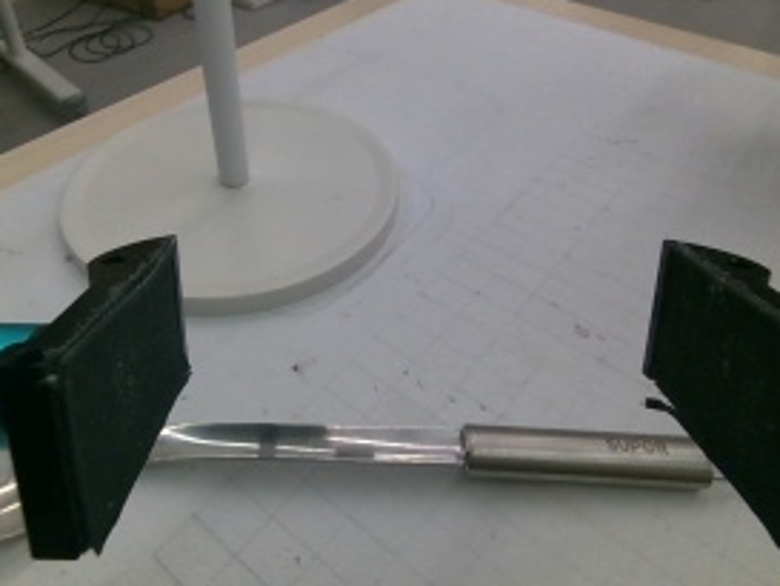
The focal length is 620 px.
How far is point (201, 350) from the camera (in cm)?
30.8
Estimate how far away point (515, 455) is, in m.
0.249
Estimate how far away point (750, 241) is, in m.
0.372
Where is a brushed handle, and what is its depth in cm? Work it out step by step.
Pixel: (507, 450)
Opposite edges: (585, 482), (588, 434)
Size in pixels = √((588 - 585)² + (482 - 434)²) = 48 px
Real size ≈ 1.9 cm
Distance from the camera = focal length · real size / size in pixels = 620 · 1.9 / 48 = 24.5 cm
